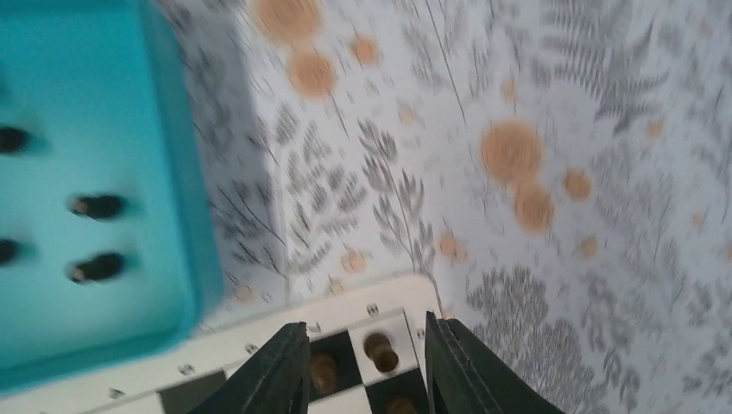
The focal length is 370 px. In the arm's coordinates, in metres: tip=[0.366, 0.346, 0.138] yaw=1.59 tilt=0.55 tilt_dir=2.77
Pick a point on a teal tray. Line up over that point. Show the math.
Teal tray: pixel (92, 86)
Going straight down, the gripper lands at: (328, 279)
Offset right in the image ~ -0.131 m
Offset up in the image ~ 0.111 m
Image right, in the arm's axes = (cos(yaw), sin(yaw)) = (cos(1.59), sin(1.59)) = (-0.019, 1.000)
Image up, in the arm's axes = (-sin(yaw), cos(yaw)) = (-1.000, -0.019)
Move = offset right * image right + offset up * image up = -0.131 * (-0.019, 1.000) + 0.111 * (-1.000, -0.019) = (-0.109, -0.133) m
Goal = tip + move = (0.366, 0.346) + (-0.109, -0.133) = (0.257, 0.213) m
Distance to move = sqrt((-0.109)**2 + (-0.133)**2) = 0.172 m
Already lined up (within 0.02 m)? 0.172 >= 0.02, so no
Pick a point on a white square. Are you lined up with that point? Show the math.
White square: pixel (389, 325)
Going straight down, the gripper lands at: (328, 279)
Offset right in the image ~ 0.037 m
Offset up in the image ~ -0.030 m
Image right, in the arm's axes = (cos(yaw), sin(yaw)) = (cos(1.59), sin(1.59)) = (-0.019, 1.000)
Image up, in the arm's axes = (-sin(yaw), cos(yaw)) = (-1.000, -0.019)
Move = offset right * image right + offset up * image up = 0.037 * (-0.019, 1.000) + (-0.030) * (-1.000, -0.019) = (0.029, 0.038) m
Goal = tip + move = (0.366, 0.346) + (0.029, 0.038) = (0.395, 0.384) m
Distance to move = sqrt(0.029**2 + 0.038**2) = 0.048 m
Lined up (within 0.02 m)? 0.048 >= 0.02, so no
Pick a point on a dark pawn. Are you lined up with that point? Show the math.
Dark pawn: pixel (103, 267)
Going straight down, the gripper lands at: (328, 279)
Offset right in the image ~ -0.119 m
Offset up in the image ~ 0.011 m
Image right, in the arm's axes = (cos(yaw), sin(yaw)) = (cos(1.59), sin(1.59)) = (-0.019, 1.000)
Image up, in the arm's axes = (-sin(yaw), cos(yaw)) = (-1.000, -0.019)
Move = offset right * image right + offset up * image up = -0.119 * (-0.019, 1.000) + 0.011 * (-1.000, -0.019) = (-0.009, -0.119) m
Goal = tip + move = (0.366, 0.346) + (-0.009, -0.119) = (0.357, 0.227) m
Distance to move = sqrt((-0.009)**2 + (-0.119)**2) = 0.119 m
Lined up (within 0.02 m)? 0.119 >= 0.02, so no
